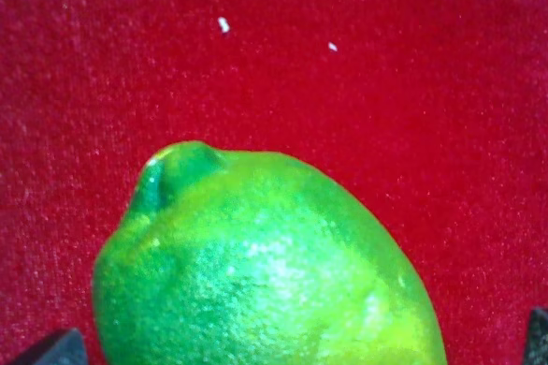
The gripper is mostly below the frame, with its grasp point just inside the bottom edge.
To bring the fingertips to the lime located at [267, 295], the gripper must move 0.008 m to the left, 0.026 m up and 0.021 m back.
